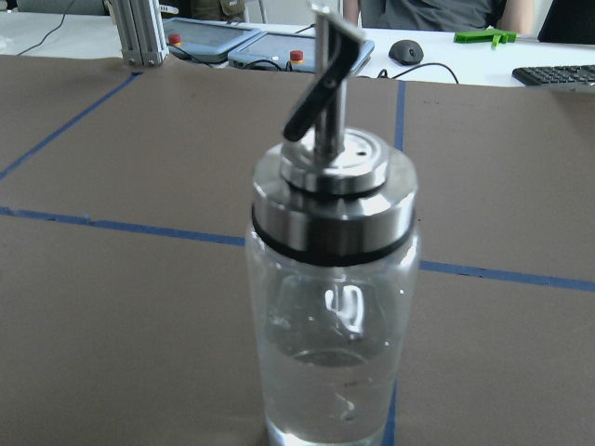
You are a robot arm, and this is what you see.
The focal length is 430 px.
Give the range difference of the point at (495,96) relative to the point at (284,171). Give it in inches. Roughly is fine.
19

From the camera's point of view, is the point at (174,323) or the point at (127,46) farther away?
point at (127,46)

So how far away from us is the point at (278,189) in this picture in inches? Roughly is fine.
5

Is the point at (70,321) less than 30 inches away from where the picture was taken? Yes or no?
Yes

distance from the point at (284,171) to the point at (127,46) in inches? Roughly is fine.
25

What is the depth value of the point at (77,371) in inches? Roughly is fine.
10

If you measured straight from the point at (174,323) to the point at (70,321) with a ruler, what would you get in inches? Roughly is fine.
3

